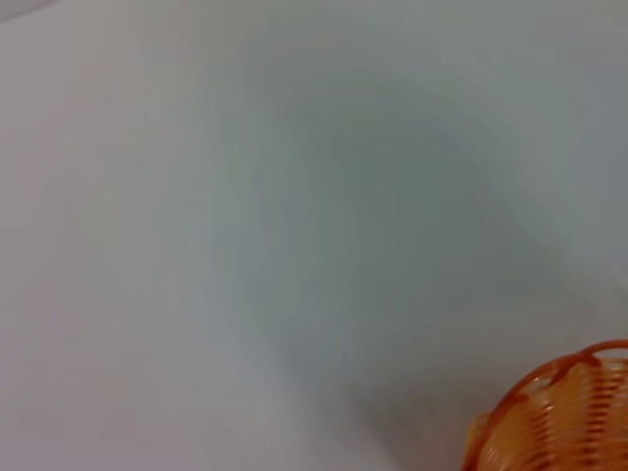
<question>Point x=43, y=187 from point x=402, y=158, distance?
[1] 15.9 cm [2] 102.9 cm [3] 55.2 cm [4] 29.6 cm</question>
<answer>[1]</answer>
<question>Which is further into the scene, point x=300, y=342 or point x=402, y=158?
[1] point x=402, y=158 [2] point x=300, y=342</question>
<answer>[1]</answer>
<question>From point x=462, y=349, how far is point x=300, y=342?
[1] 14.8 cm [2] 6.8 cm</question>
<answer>[2]</answer>
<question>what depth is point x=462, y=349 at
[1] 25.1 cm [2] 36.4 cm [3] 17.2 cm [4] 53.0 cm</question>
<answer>[1]</answer>
